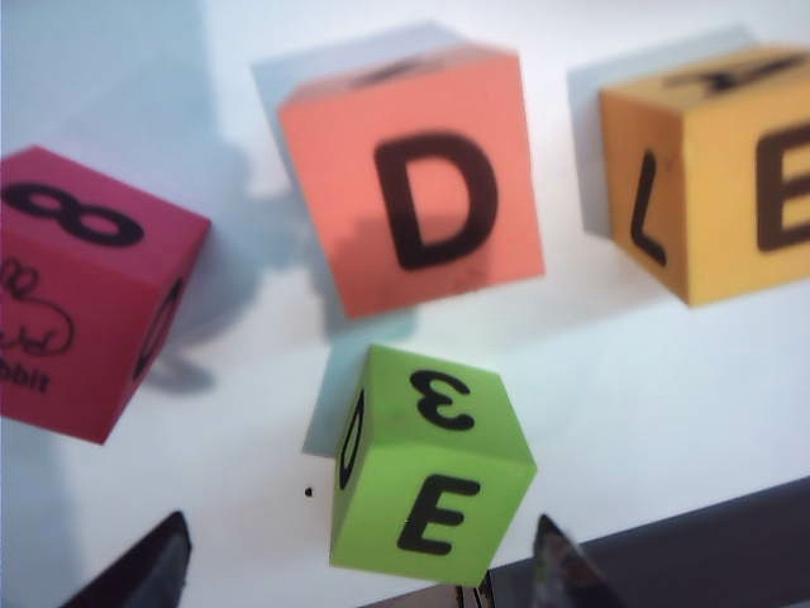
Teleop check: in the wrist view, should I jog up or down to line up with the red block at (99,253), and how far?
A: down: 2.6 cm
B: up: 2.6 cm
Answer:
B
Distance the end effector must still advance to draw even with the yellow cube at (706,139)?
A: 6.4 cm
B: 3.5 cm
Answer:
A
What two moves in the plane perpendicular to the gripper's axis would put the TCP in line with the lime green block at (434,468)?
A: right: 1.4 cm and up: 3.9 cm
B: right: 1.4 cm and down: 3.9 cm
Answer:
B
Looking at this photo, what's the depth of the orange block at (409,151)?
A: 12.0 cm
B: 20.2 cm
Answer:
A
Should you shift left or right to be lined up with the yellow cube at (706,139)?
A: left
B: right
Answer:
B
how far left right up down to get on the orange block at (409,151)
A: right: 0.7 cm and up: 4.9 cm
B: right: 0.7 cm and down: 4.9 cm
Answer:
A
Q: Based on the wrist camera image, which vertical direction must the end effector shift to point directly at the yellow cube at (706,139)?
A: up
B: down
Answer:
A
